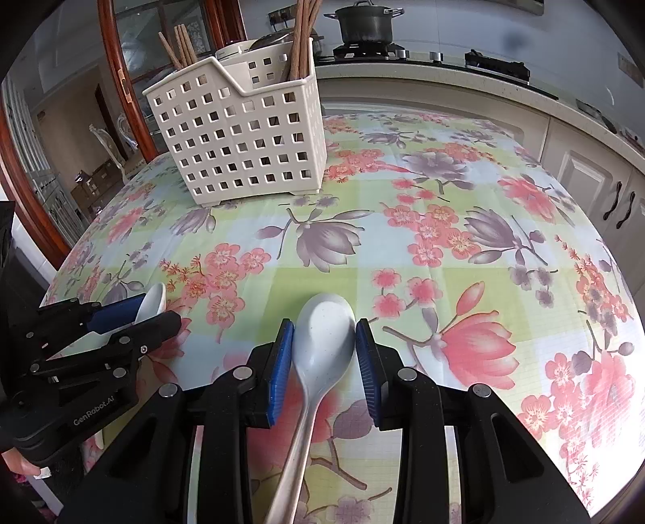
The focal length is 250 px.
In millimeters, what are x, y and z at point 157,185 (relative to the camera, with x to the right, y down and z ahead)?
(-293, -142, 348)

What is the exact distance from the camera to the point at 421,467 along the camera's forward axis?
0.040m

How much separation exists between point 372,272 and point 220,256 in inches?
4.77

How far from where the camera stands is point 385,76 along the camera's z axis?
0.476 m

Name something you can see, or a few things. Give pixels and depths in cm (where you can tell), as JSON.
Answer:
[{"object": "kitchen counter", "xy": [464, 81], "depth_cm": 37.5}, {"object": "red wood-framed glass door", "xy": [116, 72]}, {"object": "cream perforated utensil basket", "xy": [241, 138], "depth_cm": 18.4}, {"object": "black pot", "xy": [364, 23]}]

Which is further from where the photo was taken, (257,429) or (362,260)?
(362,260)

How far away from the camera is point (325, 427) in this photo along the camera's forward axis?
103 millimetres

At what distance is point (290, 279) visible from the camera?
166 millimetres

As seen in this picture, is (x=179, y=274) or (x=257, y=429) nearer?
(x=257, y=429)

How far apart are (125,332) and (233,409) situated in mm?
96

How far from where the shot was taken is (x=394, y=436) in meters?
0.095

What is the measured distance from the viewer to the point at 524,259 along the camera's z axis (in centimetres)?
14.6

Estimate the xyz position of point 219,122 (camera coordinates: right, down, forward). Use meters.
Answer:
(-0.088, -0.122, 0.172)

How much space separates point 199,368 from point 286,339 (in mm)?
71

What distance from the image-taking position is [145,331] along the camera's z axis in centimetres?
11.5

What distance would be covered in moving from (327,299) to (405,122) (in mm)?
373

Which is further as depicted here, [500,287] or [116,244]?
[116,244]

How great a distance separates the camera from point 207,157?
0.654 feet
